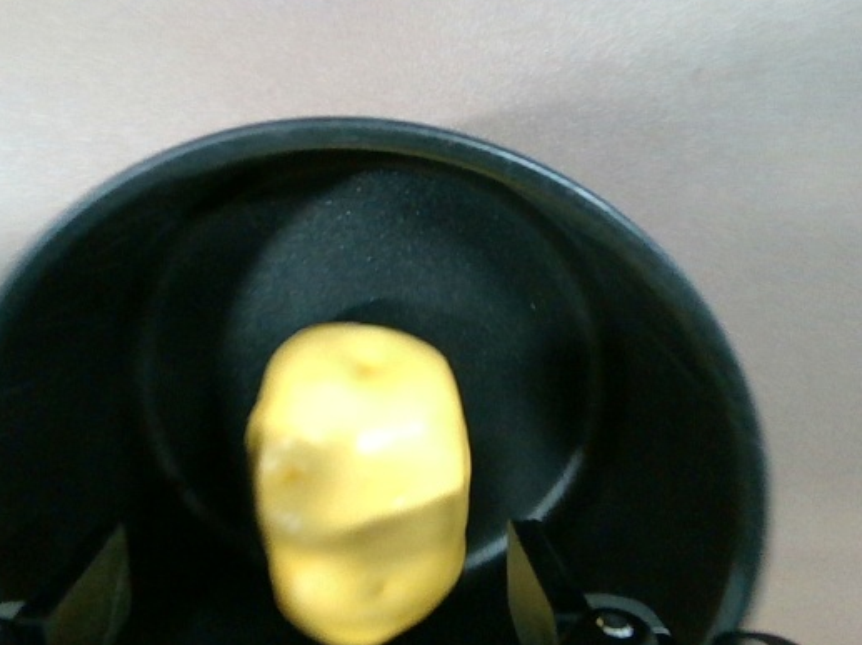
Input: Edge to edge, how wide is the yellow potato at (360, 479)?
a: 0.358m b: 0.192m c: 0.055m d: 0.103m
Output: c
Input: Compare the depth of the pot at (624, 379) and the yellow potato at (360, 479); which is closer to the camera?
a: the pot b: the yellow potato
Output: b
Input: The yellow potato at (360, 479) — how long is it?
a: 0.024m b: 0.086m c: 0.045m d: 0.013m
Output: b
